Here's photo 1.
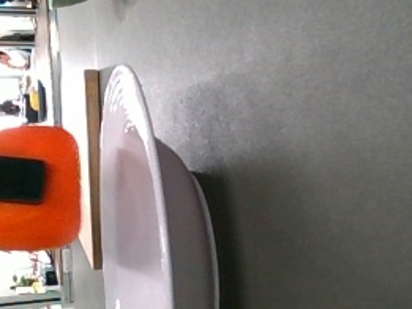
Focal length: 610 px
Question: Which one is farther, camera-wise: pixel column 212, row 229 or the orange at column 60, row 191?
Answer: The orange at column 60, row 191.

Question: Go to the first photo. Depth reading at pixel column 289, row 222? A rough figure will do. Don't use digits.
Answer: Twenty-one centimetres.

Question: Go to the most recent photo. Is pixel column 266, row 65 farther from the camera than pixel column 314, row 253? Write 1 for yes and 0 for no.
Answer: 1

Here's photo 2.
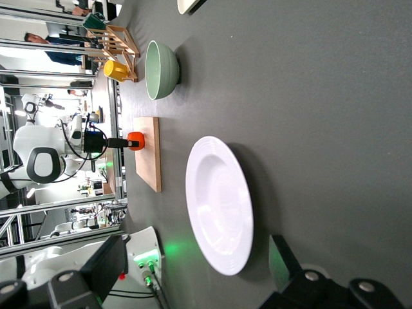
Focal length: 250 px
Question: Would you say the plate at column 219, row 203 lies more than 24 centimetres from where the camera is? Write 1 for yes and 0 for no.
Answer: 1

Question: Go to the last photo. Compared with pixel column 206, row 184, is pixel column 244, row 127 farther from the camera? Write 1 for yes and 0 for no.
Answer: 0

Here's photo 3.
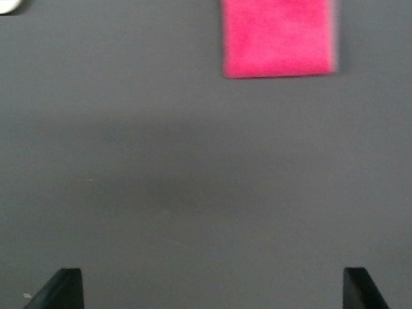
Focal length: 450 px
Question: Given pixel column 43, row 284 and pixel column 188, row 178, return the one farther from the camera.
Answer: Pixel column 43, row 284.

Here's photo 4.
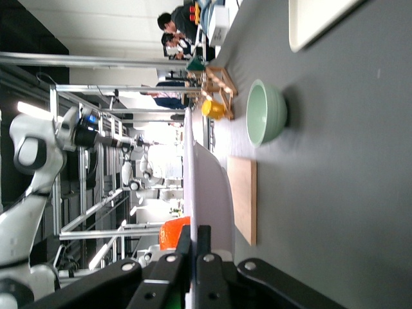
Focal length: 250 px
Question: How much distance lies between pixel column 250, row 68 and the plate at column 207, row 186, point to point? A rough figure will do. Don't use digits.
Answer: Sixty-four centimetres.

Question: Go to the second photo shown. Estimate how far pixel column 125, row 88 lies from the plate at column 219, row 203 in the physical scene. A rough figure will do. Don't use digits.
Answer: One hundred centimetres.

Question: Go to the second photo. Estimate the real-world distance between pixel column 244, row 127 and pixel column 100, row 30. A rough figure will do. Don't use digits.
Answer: Ninety-nine centimetres.

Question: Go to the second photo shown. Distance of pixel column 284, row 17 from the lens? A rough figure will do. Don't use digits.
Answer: Twenty-eight centimetres.

